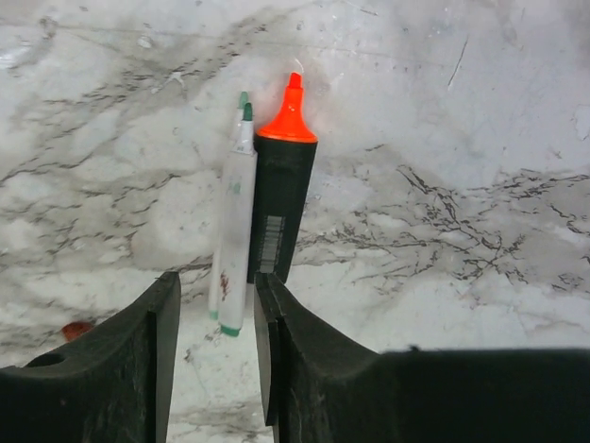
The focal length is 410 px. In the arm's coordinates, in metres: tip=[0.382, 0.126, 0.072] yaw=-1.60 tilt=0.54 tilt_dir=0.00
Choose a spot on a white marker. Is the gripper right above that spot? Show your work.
White marker: at (235, 217)
Spot straight below the gripper: (223, 237)
Error right in the image ≈ 0.006 m
Error up in the image ≈ 0.010 m
Image right, in the arm's axes = (cos(yaw), sin(yaw)) = (cos(-1.60), sin(-1.60)) = (-0.029, -1.000)
Image up, in the arm's axes = (-sin(yaw), cos(yaw)) = (1.000, -0.029)
Move = error right · image right + error up · image up = 0.006 · (-0.029, -1.000) + 0.010 · (1.000, -0.029) = (0.010, -0.006) m
New position = tip + move = (0.382, 0.126) + (0.010, -0.006) = (0.392, 0.120) m
Distance to move = √(0.010² + (-0.006)²) = 0.012 m
Lined up (within 0.02 m)? 0.012 < 0.02, so yes
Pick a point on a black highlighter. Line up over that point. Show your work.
Black highlighter: at (282, 203)
Spot straight below the gripper: (223, 237)
Error right in the image ≈ 0.028 m
Error up in the image ≈ 0.017 m
Image right, in the arm's axes = (cos(yaw), sin(yaw)) = (cos(-1.60), sin(-1.60)) = (-0.029, -1.000)
Image up, in the arm's axes = (-sin(yaw), cos(yaw)) = (1.000, -0.029)
Move = error right · image right + error up · image up = 0.028 · (-0.029, -1.000) + 0.017 · (1.000, -0.029) = (0.016, -0.028) m
New position = tip + move = (0.382, 0.126) + (0.016, -0.028) = (0.398, 0.098) m
Distance to move = √(0.016² + (-0.028)²) = 0.032 m
Lined up already (within 0.02 m)? 0.032 ≥ 0.02, so no
